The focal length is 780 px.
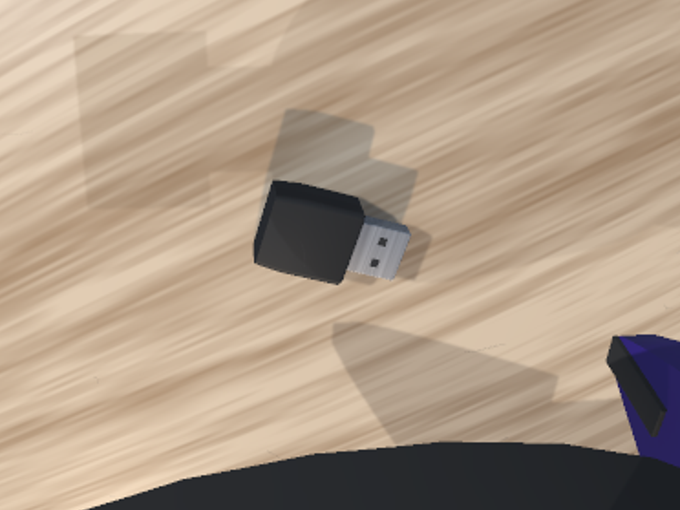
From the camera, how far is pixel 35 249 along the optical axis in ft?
0.546

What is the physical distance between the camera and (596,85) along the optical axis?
0.550 ft

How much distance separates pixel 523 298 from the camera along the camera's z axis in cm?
19.1

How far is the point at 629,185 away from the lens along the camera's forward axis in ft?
0.593

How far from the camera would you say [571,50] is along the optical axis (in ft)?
0.535

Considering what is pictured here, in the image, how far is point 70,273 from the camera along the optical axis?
0.559 ft

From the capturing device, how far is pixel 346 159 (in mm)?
168

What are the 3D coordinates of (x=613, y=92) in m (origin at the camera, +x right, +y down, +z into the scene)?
(0.063, -0.036, 0.169)

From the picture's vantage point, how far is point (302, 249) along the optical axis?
16.4cm
